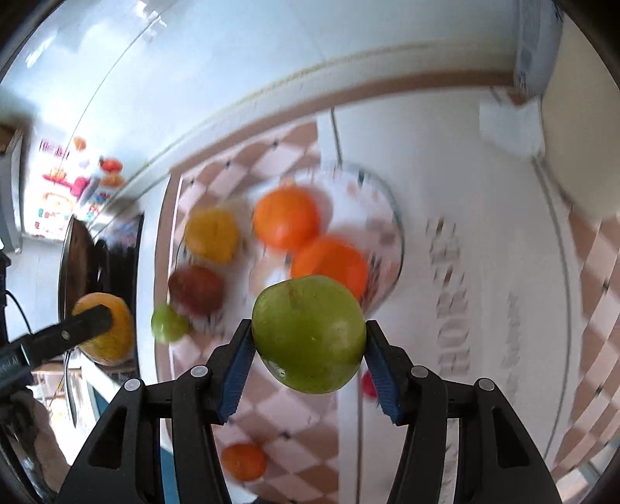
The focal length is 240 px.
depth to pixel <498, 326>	15.5 centimetres.
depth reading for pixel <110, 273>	37.1 centimetres.
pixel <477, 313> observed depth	16.6 centimetres.
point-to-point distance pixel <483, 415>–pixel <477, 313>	15.4 centimetres.
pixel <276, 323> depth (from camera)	9.6 centimetres.
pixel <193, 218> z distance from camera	23.2 centimetres.
